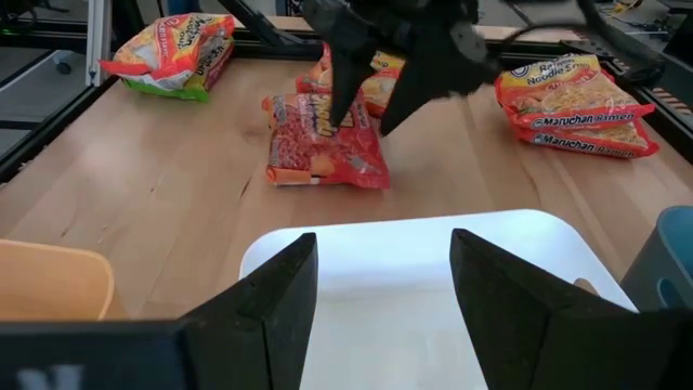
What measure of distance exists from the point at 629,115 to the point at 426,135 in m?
0.210

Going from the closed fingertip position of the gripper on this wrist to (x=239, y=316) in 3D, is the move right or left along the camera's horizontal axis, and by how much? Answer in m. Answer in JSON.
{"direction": "left", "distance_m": 0.029}

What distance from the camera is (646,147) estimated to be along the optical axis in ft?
1.233

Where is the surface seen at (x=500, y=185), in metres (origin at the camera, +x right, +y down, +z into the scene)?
(0.155, -0.009, 0.357)

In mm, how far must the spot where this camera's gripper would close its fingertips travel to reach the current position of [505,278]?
41

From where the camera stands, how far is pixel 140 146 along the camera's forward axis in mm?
385

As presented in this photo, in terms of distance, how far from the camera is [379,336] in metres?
0.242

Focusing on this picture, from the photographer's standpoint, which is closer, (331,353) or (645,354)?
(645,354)

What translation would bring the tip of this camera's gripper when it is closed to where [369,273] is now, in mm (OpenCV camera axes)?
(6, 37, 141)

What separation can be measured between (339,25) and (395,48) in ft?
0.193

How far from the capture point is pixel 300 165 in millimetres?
329

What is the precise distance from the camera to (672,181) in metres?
0.369

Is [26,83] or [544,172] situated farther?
[26,83]

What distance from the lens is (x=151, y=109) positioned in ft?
1.443

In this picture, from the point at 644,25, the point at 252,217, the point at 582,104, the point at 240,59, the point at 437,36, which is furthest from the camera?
the point at 644,25

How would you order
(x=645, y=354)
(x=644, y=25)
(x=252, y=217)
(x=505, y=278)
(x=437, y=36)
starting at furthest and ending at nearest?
(x=644, y=25) → (x=252, y=217) → (x=437, y=36) → (x=505, y=278) → (x=645, y=354)

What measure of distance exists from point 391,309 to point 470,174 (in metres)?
0.180

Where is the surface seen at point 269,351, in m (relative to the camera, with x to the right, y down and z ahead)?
(-0.014, 0.028, 0.063)

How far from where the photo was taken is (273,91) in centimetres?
47.9

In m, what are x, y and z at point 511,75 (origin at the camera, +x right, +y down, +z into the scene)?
(0.199, -0.144, 0.427)

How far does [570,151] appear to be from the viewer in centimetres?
40.2

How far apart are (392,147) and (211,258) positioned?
22.0cm

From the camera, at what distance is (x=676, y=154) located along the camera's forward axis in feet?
1.318

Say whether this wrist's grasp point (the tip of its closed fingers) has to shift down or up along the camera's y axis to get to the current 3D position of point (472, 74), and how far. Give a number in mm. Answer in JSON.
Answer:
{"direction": "up", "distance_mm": 111}

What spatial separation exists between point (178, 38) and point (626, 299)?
1.573 feet

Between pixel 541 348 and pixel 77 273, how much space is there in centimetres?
22.4

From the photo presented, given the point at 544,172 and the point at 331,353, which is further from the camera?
the point at 544,172
